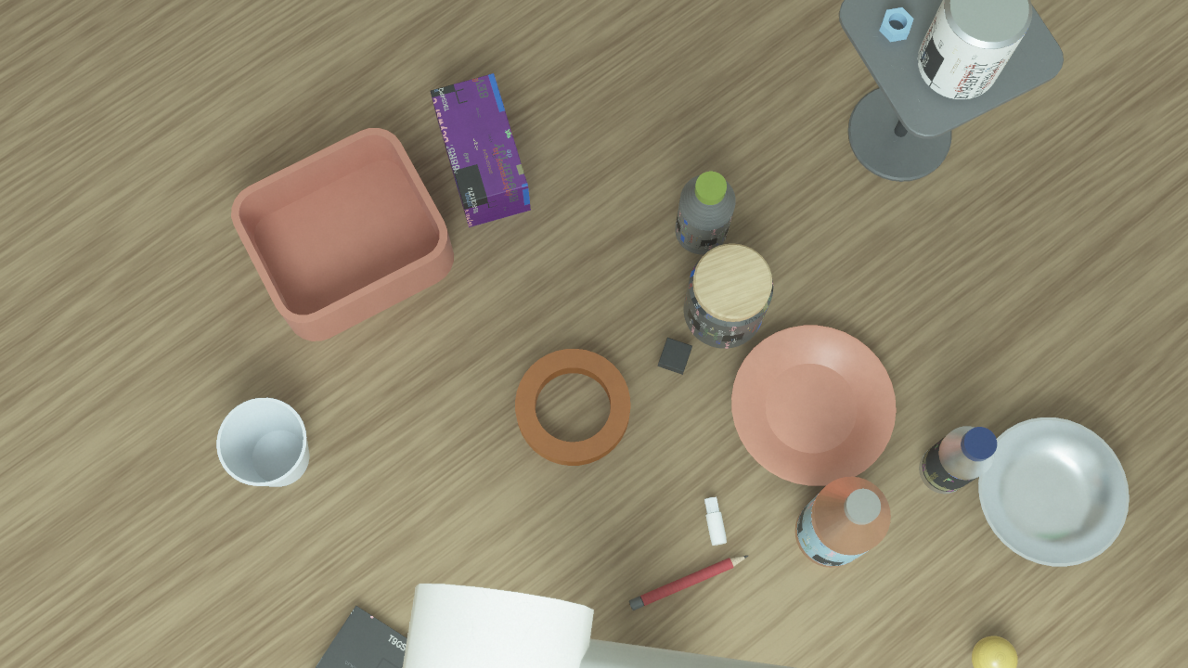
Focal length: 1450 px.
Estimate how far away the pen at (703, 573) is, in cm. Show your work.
Actual span ≈ 12.5 cm
Opposite edges: (630, 605), (747, 555)
Apparent span = √((747 − 630)² + (605 − 555)²) = 127 px
Distance = focal length × actual span ÷ apparent span = 1450 × 12.5 ÷ 127 = 142.7 cm
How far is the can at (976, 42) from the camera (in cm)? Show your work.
Actual span ≈ 7.0 cm
Opposite edges: (933, 21), (1008, 59)
Apparent span = √((1008 − 933)² + (59 − 21)²) = 84 px
Distance = focal length × actual span ÷ apparent span = 1450 × 7.0 ÷ 84 = 120.8 cm
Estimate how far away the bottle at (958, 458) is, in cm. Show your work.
Actual span ≈ 4.8 cm
Opposite edges: (944, 437), (973, 480)
Apparent span = √((973 − 944)² + (480 − 437)²) = 52 px
Distance = focal length × actual span ÷ apparent span = 1450 × 4.8 ÷ 52 = 133.8 cm
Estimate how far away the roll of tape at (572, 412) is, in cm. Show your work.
Actual span ≈ 11.7 cm
Opposite edges: (572, 349), (572, 465)
Apparent span = 465 − 349 = 116 px
Distance = focal length × actual span ÷ apparent span = 1450 × 11.7 ÷ 116 = 146.2 cm
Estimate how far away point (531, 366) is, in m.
1.46
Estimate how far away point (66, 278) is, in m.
1.50
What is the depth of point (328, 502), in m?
1.45
